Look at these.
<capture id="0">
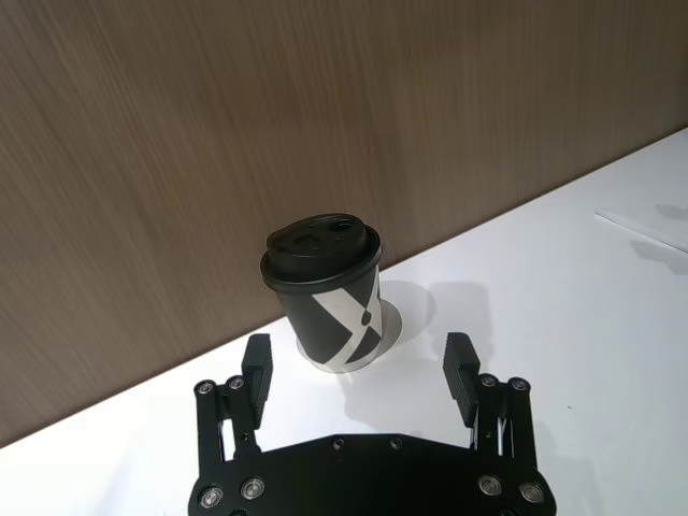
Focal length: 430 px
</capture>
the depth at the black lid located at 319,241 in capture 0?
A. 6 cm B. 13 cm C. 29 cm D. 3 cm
C
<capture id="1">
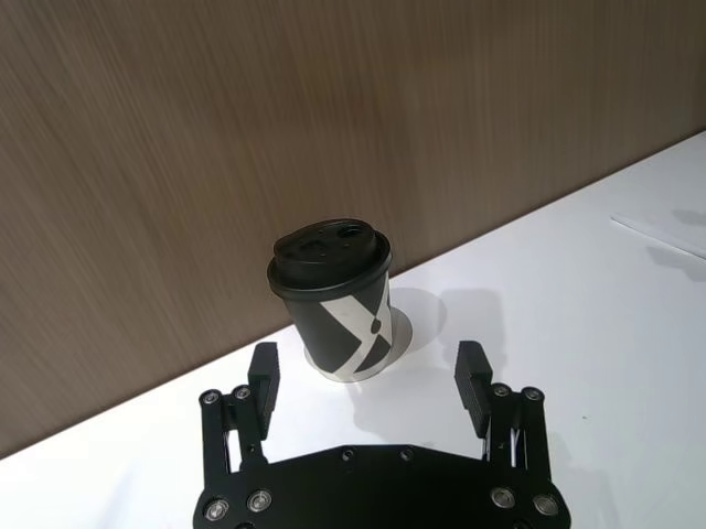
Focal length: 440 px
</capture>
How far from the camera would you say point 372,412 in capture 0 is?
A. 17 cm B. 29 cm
B
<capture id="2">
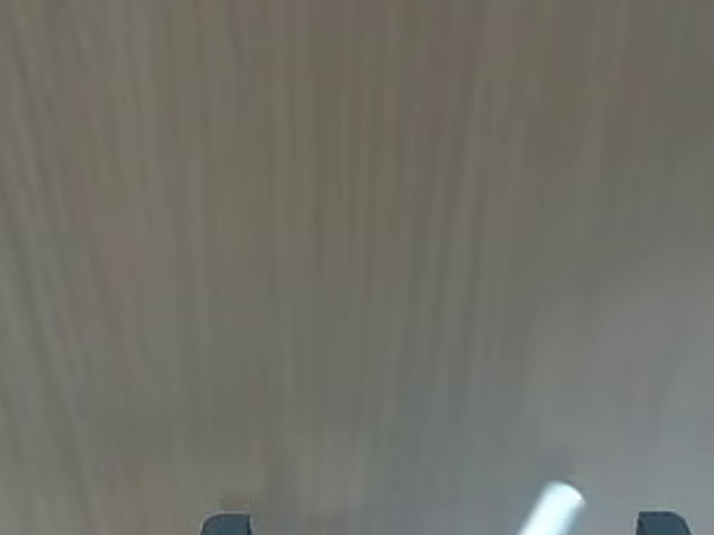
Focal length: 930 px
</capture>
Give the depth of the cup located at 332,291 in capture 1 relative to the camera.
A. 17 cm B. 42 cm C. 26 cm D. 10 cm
C
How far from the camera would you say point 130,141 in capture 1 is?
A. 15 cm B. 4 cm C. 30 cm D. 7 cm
C
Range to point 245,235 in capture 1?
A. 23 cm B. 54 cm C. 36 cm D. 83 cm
C
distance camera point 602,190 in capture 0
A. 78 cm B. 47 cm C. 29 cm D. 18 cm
B
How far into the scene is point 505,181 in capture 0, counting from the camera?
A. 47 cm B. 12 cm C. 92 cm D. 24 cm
A
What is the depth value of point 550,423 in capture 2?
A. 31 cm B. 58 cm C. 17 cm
A
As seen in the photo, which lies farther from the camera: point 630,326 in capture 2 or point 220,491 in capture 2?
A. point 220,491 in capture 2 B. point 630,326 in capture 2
B
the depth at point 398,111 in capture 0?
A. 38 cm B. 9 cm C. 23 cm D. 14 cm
A
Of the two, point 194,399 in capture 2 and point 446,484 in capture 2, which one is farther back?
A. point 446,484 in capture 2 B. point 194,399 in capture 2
A
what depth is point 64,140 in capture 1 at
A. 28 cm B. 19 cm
A
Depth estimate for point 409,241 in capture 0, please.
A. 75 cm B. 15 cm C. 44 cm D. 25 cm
C
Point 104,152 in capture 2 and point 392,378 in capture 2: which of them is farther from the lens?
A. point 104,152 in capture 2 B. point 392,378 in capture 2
B
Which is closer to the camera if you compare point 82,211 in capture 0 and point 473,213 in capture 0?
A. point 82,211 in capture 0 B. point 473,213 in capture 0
A
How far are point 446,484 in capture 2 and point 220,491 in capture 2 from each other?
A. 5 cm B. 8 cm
B
